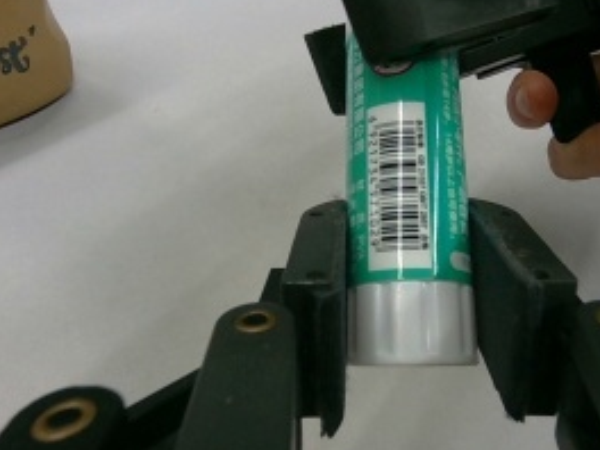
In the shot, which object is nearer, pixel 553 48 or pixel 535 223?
pixel 553 48

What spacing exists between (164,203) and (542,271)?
17.0 cm

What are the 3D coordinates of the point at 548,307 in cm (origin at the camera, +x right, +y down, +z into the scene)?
(3.4, 1.1, 6.3)

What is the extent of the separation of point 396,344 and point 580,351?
0.084 ft

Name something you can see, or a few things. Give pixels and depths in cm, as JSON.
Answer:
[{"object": "green glue stick", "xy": [403, 194], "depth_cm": 7.7}]

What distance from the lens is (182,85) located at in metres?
0.261

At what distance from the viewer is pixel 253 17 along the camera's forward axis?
1.035ft

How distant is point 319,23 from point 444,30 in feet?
0.806

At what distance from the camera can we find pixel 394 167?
7.9cm

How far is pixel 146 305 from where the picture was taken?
7.03 inches

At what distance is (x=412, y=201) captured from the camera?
0.077m

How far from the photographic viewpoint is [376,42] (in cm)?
9.0

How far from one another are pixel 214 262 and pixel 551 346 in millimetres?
144

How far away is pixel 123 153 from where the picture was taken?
8.89 inches

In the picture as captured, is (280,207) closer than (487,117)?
Yes

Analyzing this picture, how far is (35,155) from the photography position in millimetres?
220

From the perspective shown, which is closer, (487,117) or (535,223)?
(535,223)

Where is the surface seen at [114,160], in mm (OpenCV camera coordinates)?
(-78, -28, 223)
